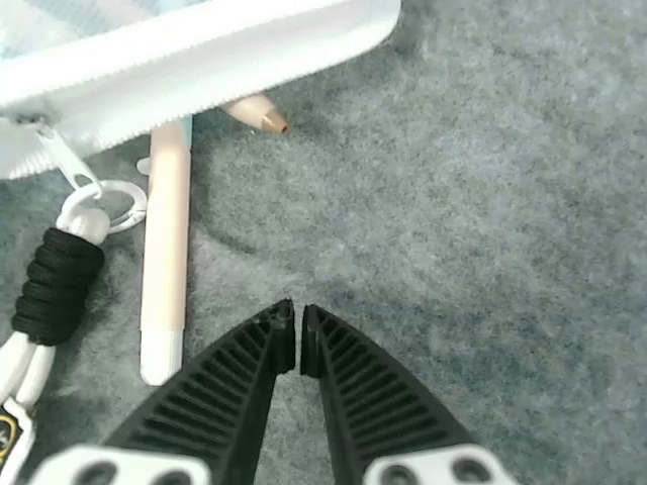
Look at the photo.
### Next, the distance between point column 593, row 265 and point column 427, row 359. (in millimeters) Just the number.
61

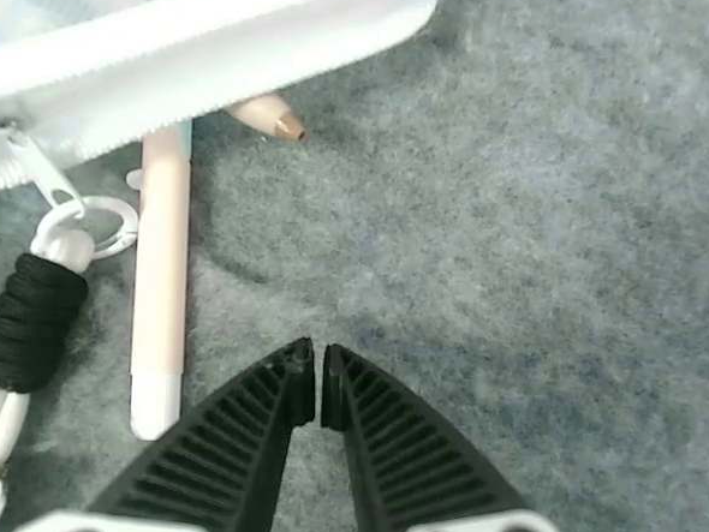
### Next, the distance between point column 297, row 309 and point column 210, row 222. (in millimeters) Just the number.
33

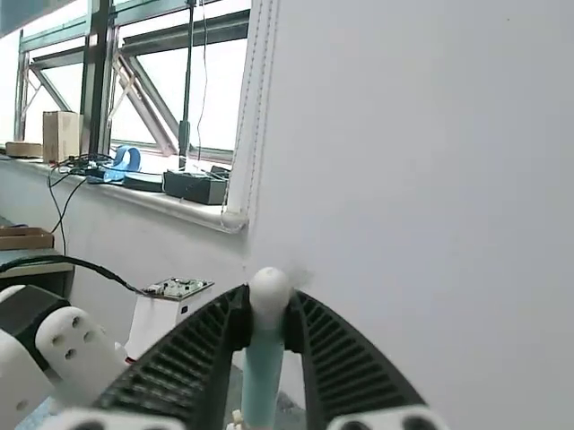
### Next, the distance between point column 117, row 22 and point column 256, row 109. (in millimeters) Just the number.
805

